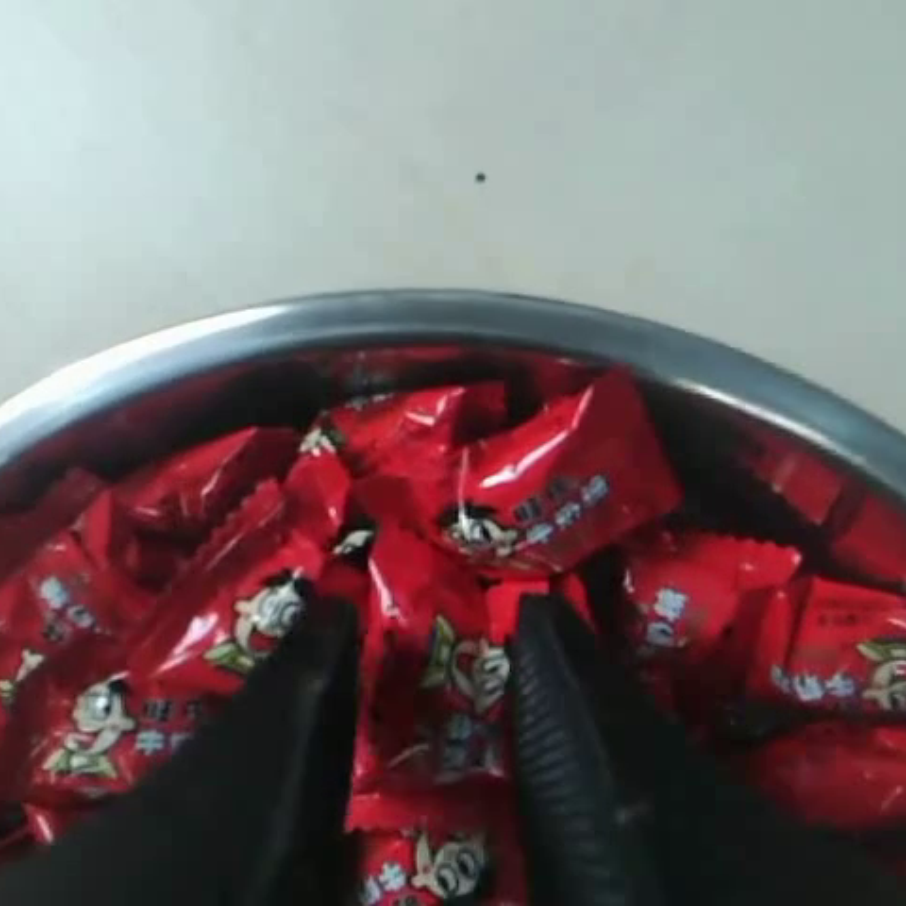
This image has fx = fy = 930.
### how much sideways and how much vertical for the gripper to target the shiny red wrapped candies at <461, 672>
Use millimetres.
right by 4 mm / down by 8 mm

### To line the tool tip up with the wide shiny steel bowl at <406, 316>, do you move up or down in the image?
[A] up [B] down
A

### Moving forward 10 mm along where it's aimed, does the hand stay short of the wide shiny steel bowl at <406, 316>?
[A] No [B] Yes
B

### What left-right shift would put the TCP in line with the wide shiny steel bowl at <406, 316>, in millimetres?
left by 4 mm

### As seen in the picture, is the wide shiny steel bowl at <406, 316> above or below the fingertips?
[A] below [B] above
B

